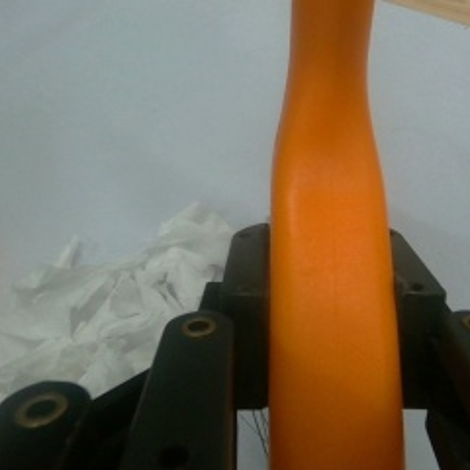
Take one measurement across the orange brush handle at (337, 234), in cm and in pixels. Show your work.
Real size ≈ 2.3 cm
Edge pixels: (274, 236), (389, 233)
Apparent size = √((389 − 274)² + (236 − 233)²) = 115 px
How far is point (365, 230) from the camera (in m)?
0.082
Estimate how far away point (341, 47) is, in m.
0.090
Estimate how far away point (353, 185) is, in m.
0.086
